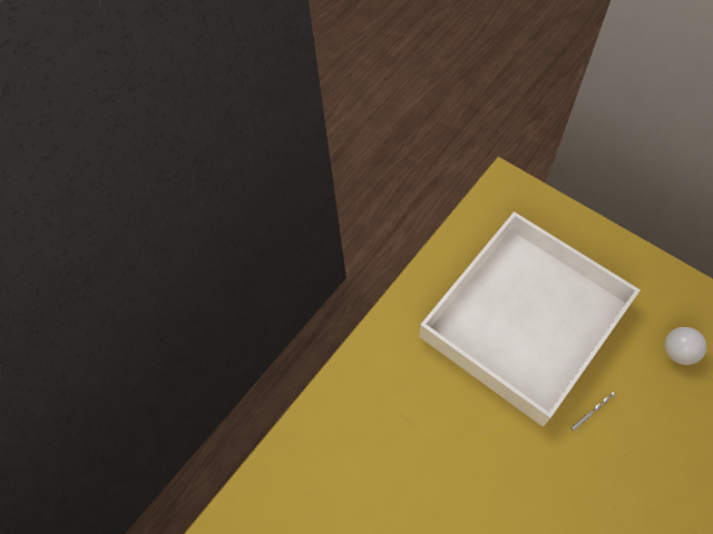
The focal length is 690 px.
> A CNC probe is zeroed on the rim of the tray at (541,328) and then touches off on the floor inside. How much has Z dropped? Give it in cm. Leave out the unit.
3.7
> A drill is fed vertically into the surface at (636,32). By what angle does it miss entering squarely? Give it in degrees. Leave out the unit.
90
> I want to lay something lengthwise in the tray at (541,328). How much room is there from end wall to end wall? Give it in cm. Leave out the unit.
19.0
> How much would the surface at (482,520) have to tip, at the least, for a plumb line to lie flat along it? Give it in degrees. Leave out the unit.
90
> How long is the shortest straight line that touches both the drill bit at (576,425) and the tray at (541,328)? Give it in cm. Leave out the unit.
2.5
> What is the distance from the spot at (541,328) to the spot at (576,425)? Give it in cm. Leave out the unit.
12.3
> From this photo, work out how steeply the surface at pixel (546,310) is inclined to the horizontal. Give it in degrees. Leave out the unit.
0
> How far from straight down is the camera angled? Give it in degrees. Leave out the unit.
27
